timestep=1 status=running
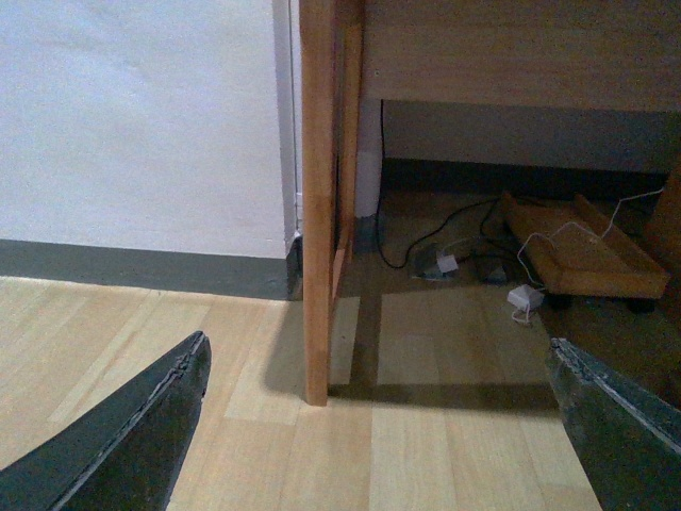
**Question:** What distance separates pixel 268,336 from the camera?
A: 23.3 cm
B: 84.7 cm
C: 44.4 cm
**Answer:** B

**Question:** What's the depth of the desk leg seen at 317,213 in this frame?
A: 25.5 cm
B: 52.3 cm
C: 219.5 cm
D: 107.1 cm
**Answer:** B

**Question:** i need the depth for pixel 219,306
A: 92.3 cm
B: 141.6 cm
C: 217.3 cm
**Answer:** A

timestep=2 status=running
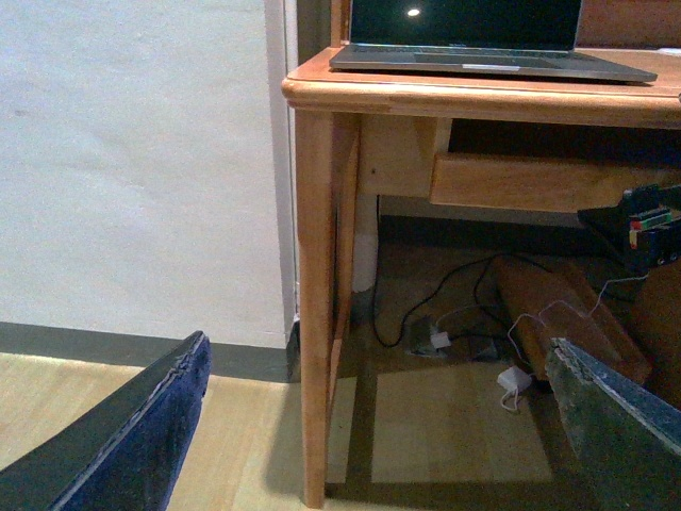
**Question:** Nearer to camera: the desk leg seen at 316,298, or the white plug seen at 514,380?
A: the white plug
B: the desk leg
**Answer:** B

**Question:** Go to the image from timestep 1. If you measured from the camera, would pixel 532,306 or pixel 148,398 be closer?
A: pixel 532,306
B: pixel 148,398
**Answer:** B

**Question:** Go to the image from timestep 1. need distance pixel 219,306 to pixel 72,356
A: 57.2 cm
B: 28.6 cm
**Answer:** B

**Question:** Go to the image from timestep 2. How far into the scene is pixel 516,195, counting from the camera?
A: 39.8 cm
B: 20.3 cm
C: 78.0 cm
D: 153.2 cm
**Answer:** A

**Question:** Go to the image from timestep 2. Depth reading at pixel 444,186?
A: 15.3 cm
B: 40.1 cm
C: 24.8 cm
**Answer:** B

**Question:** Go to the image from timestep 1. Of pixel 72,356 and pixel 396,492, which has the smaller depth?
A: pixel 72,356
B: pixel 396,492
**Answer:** B

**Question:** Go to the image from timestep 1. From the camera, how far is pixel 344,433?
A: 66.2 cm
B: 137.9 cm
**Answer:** A

